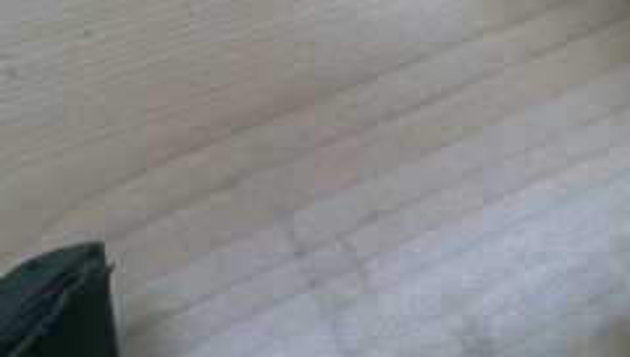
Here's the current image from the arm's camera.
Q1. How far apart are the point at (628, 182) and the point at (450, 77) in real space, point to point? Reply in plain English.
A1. approx 4.3 cm

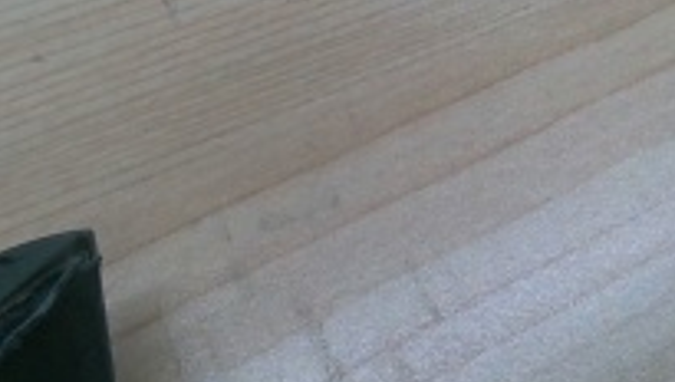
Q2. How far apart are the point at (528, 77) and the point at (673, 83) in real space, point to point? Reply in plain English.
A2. approx 2.4 cm

